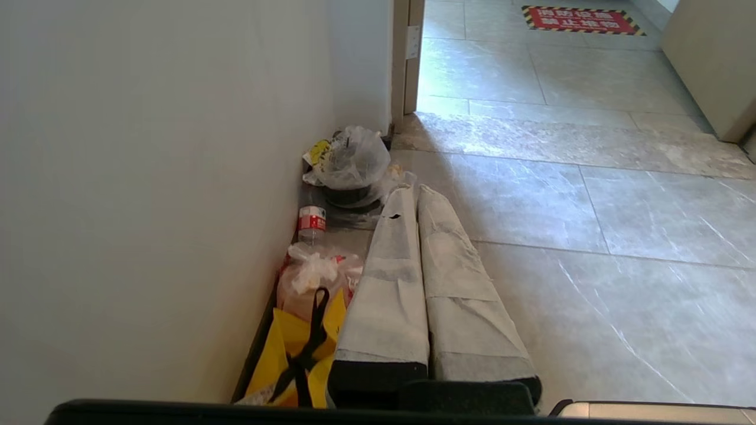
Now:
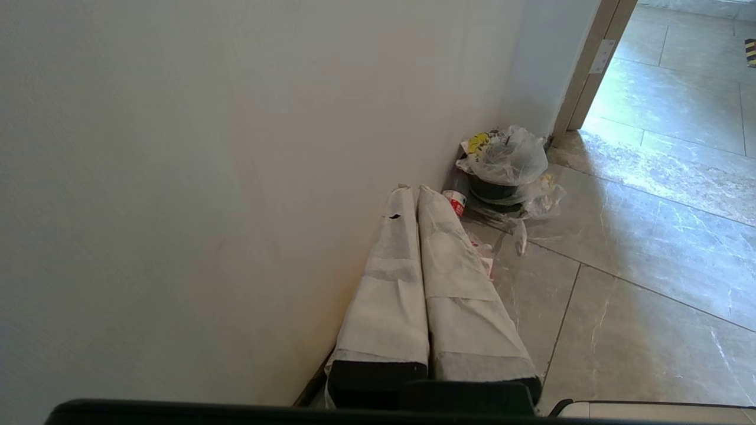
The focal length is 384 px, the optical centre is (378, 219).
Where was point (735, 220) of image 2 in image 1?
[552, 162]
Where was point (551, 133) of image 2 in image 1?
[390, 121]
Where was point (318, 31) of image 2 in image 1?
[26, 97]
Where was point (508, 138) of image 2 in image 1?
[347, 139]
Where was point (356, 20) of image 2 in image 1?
[91, 70]
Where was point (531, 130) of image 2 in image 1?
[368, 125]
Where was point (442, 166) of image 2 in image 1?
[291, 184]
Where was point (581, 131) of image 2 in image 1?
[417, 112]
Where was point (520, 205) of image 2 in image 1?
[378, 201]
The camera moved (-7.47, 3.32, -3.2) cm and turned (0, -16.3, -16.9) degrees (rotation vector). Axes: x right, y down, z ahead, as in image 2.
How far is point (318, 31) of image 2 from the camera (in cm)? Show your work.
Same point in image 1: (26, 97)
Lens distortion: small
Corrected for the turn = (26, 97) rotated by (0, 16.3, 16.9) degrees = (227, 51)
Shift in x = 227 - 318 = -91 px
Pixels from centre = 227 - 378 = -151 px
Depth = (focal length * move right - pixels from centre * move ahead) / shift = (384 * (-7.47) - (-151) * (-3.2)) / (-91) = (-2868.48 - 483.2) / (-91) = -3351.68 / (-91) = 36.8 cm
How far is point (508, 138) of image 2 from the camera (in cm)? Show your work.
Same point in image 1: (347, 139)
Lens distortion: small
Corrected for the turn = (347, 139) rotated by (0, 16.3, 16.9) degrees = (481, 148)
Shift in x = 481 - 508 = -27 px
Pixels from centre = 481 - 378 = 103 px
Depth = (focal length * move right - pixels from centre * move ahead) / shift = (384 * (-7.47) - 103 * (-3.2)) / (-27) = (-2868.48 - (-329.6)) / (-27) = -2538.88 / (-27) = 94.0 cm
